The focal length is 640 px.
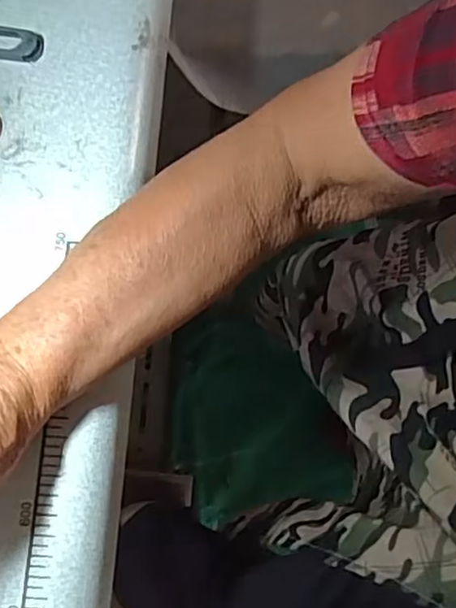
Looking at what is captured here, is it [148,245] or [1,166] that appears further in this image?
[1,166]

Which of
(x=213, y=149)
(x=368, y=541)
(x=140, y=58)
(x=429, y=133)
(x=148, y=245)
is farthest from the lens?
(x=368, y=541)

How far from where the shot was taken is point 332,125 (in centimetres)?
34.6

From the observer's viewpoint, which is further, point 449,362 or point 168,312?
point 449,362

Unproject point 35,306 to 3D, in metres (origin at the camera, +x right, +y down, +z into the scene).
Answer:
(-0.096, 0.002, 0.321)

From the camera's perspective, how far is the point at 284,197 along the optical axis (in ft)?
1.189

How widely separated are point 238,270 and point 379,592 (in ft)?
1.003

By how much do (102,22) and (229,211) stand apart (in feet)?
0.536

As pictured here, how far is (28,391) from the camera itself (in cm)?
30.1

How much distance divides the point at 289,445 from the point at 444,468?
21.55 inches

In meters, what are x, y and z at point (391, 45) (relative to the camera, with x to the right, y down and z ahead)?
(0.078, -0.121, 0.314)

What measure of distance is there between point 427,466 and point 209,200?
1.005ft

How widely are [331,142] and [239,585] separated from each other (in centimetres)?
39.6

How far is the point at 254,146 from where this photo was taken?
1.201 ft

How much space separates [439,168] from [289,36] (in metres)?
0.404

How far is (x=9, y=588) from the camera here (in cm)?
31.3

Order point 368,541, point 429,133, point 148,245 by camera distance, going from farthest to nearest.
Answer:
point 368,541, point 148,245, point 429,133

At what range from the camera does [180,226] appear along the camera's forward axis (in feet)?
1.123

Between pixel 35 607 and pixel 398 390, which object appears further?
pixel 398 390

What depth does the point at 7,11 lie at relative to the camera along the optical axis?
42.0cm

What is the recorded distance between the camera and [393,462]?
0.527m

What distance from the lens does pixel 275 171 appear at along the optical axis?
357 mm

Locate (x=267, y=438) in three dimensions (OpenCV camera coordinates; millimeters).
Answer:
(64, 221, 1021)
